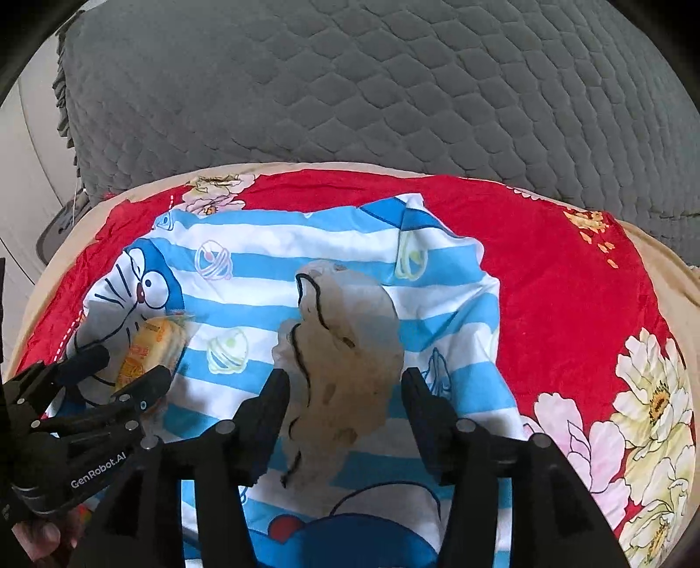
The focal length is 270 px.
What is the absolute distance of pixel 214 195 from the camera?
0.290 metres

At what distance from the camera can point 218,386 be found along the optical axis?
0.162m

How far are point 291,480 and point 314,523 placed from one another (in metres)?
0.030

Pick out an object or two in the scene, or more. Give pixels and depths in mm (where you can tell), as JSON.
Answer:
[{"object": "packet", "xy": [153, 344], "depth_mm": 154}, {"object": "brown biscuit", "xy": [345, 362]}, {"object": "red quilt", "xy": [556, 306], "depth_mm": 170}]

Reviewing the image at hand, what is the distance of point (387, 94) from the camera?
280 millimetres

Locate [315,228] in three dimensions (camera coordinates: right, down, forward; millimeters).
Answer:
(-22, -51, 173)

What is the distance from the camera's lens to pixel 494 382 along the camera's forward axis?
10.4 centimetres

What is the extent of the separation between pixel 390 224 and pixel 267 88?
318 millimetres

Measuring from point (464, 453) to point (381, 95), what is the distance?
1.297 feet

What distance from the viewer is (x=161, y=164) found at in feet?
1.189

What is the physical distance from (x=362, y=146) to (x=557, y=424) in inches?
15.65

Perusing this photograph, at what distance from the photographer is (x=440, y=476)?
0.212ft

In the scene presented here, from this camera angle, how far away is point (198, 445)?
6.9cm

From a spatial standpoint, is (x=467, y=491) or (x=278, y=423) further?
(x=278, y=423)

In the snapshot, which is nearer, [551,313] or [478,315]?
[478,315]

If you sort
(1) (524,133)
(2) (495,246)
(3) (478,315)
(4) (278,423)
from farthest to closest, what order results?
(1) (524,133), (2) (495,246), (3) (478,315), (4) (278,423)

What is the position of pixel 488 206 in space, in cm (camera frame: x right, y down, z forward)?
(14.6, -10.3, 24.0)

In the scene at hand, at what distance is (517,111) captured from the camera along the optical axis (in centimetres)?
25.3
